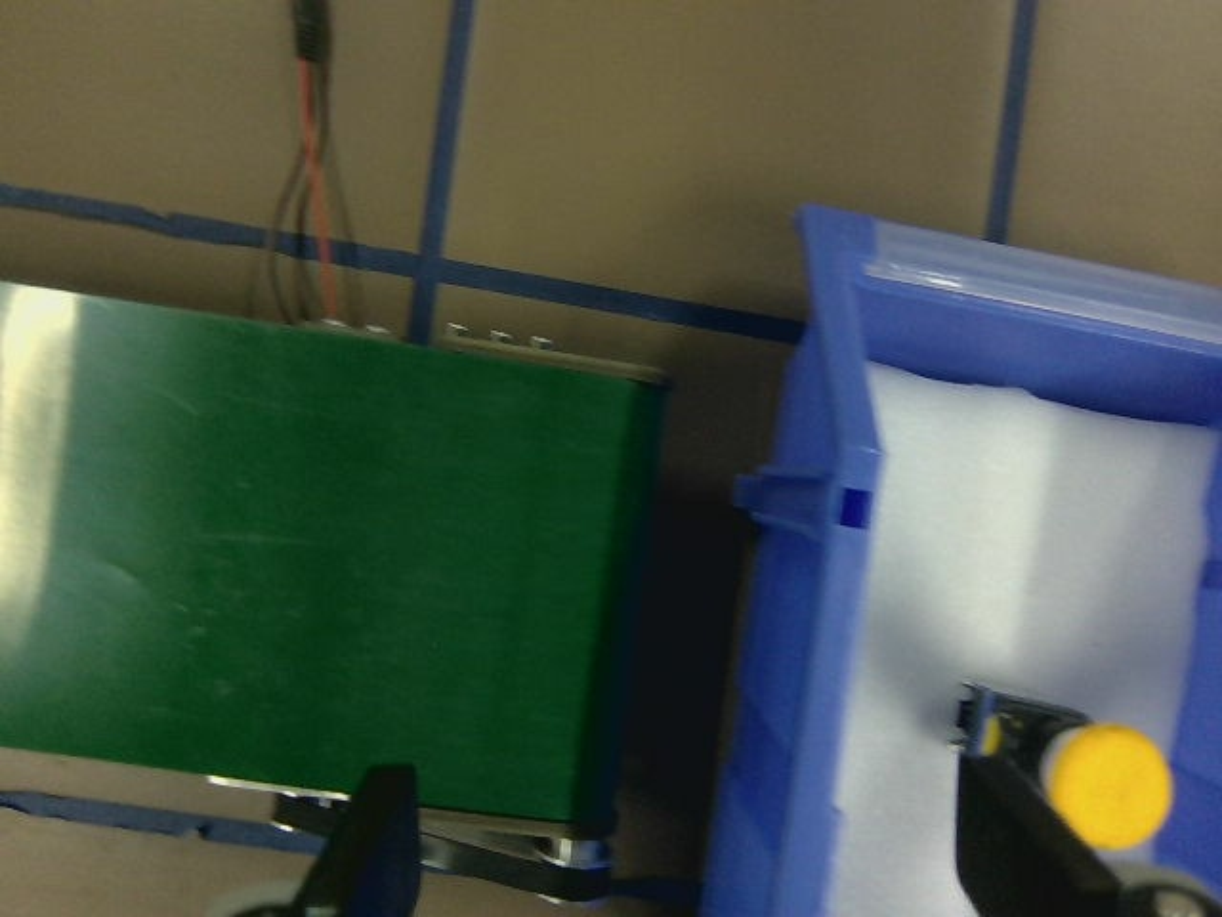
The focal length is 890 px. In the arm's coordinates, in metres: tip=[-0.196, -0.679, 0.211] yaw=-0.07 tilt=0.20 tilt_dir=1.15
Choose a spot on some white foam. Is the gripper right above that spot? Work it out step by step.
White foam: pixel (1041, 524)
Going straight down, the gripper lands at: (623, 659)
Gap right in the picture ≈ 0.168 m
Gap up in the picture ≈ 0.043 m
Picture right, in the arm's axes = (cos(yaw), sin(yaw)) = (cos(-0.07), sin(-0.07)) = (0.998, -0.070)
Picture up, in the arm's axes = (-sin(yaw), cos(yaw)) = (0.070, 0.998)
Move = gap right · picture right + gap up · picture up = 0.168 · (0.998, -0.070) + 0.043 · (0.070, 0.998) = (0.171, 0.031) m
Target = tip + move = (-0.196, -0.679) + (0.171, 0.031) = (-0.025, -0.648) m
Distance to move = √(0.171² + 0.031²) = 0.174 m
Lined up (within 0.02 m)? 0.174 ≥ 0.02, so no
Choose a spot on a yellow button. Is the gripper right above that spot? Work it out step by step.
Yellow button: pixel (1104, 774)
Going straight down, the gripper lands at: (623, 659)
Gap right in the picture ≈ 0.145 m
Gap up in the picture ≈ -0.034 m
Picture right, in the arm's axes = (cos(yaw), sin(yaw)) = (cos(-0.07), sin(-0.07)) = (0.998, -0.070)
Picture up, in the arm's axes = (-sin(yaw), cos(yaw)) = (0.070, 0.998)
Move = gap right · picture right + gap up · picture up = 0.145 · (0.998, -0.070) + (-0.034) · (0.070, 0.998) = (0.142, -0.044) m
Target = tip + move = (-0.196, -0.679) + (0.142, -0.044) = (-0.054, -0.723) m
Distance to move = √(0.142² + (-0.044)²) = 0.149 m
Lined up (within 0.02 m)? 0.149 ≥ 0.02, so no
